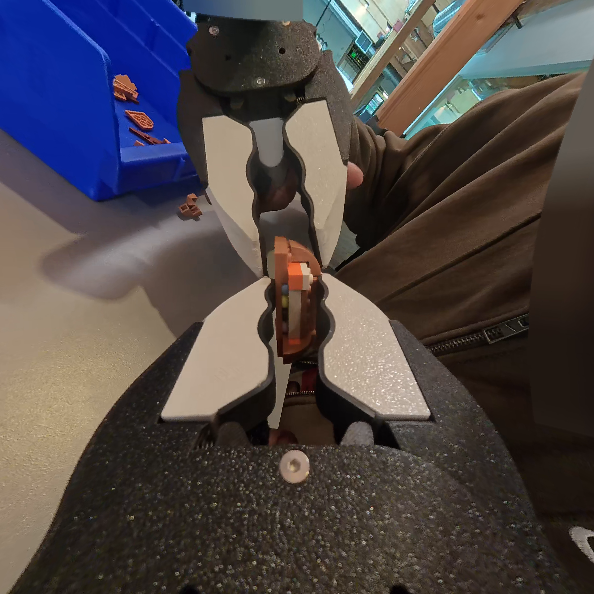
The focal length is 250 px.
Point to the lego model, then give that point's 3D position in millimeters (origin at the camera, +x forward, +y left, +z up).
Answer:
(295, 305), at (122, 1, -4)

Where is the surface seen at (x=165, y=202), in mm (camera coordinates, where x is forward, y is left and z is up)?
(239, 126, 91)

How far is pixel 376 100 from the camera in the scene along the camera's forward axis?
4.620m

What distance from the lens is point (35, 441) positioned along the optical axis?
0.108 meters

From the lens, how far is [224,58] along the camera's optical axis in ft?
0.452

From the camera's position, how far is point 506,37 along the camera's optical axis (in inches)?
138.17

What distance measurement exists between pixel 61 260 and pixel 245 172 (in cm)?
12.8

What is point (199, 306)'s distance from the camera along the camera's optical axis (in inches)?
7.74

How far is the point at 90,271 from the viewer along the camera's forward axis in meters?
0.162

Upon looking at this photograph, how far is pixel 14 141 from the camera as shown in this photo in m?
0.179

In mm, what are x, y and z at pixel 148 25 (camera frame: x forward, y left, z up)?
(277, 166, 302)

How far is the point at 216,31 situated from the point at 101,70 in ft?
0.214

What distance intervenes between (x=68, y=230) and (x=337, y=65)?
6652mm

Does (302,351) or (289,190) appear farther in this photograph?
(289,190)

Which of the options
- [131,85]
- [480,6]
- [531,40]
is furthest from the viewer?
[531,40]

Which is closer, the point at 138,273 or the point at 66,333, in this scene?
the point at 66,333

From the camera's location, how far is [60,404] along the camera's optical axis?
119mm

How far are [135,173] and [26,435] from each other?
16.3 cm
